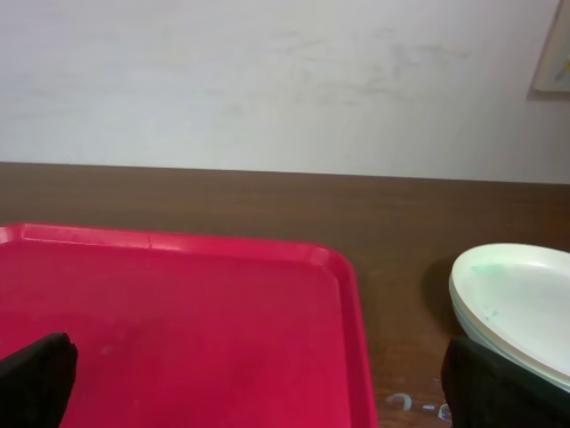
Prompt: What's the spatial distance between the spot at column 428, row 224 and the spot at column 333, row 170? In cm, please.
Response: Around 17.9 centimeters.

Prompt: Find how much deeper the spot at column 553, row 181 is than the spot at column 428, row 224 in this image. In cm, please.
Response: Around 11.8 centimeters.

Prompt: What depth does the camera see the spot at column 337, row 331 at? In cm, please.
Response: Around 32.9 centimeters.

